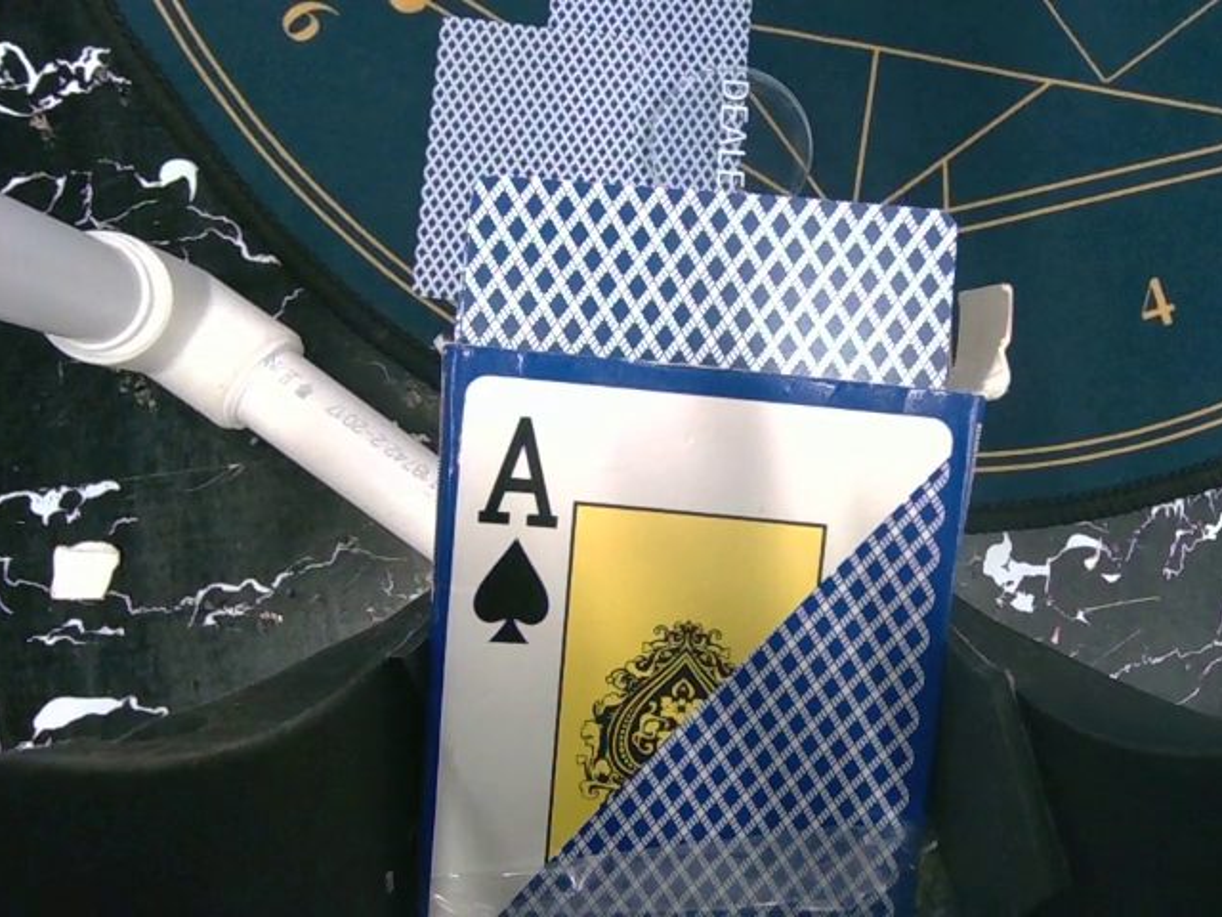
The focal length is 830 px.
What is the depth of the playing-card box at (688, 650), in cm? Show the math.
Actual size ≈ 6.1 cm
Edge pixels: (436, 628), (936, 673)
Apparent size = sqrt((936 - 436)^2 + (673 - 628)^2) = 502 px
Depth = focal length * actual size / apparent size = 830 * 6.1 / 502 = 10.1 cm
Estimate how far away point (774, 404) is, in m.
0.10
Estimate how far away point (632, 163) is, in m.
0.26
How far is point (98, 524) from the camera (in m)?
0.25
